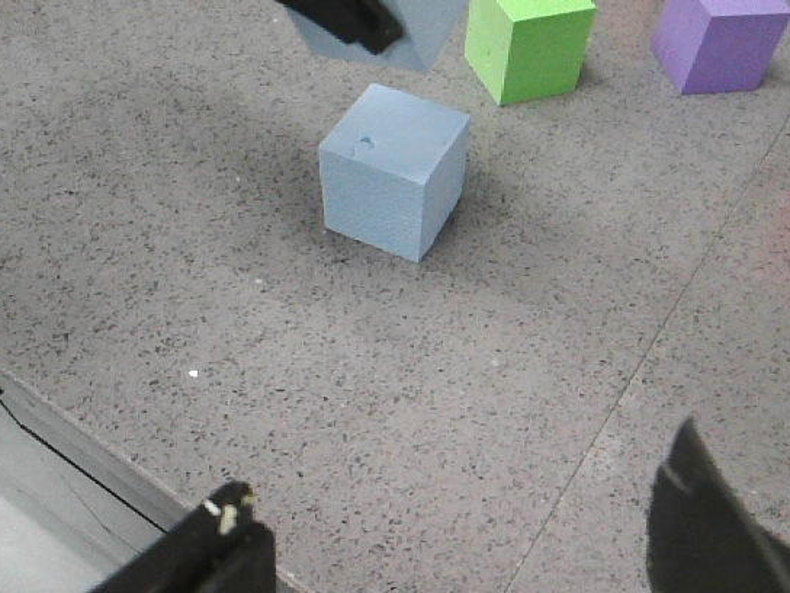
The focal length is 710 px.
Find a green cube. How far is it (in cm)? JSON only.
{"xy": [524, 44], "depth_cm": 45.6}
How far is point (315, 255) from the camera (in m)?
0.40
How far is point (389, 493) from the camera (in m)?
0.32
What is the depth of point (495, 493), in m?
0.32
